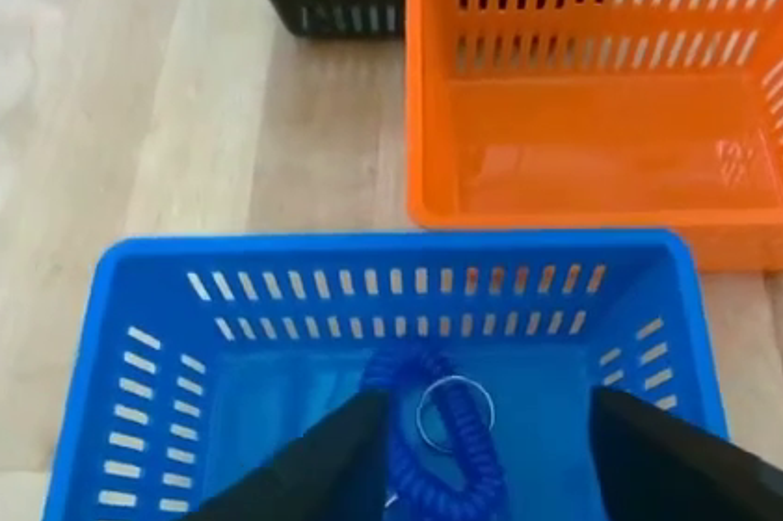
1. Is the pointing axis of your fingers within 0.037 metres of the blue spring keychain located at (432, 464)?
nope
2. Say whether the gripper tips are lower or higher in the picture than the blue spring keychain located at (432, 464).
The gripper tips are higher in the picture.
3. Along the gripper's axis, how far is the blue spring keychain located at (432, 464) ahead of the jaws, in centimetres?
That'd be 6.5 centimetres.
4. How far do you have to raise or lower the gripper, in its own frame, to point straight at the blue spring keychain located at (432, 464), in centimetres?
You'd move 5.8 centimetres down.
